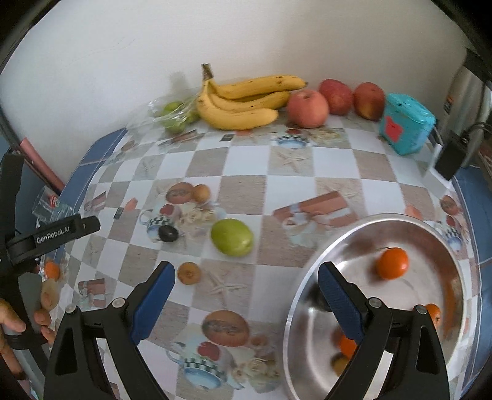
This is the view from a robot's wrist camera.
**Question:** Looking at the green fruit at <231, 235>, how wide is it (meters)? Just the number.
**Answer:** 0.045

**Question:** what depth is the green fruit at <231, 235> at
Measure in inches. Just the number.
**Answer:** 7.4

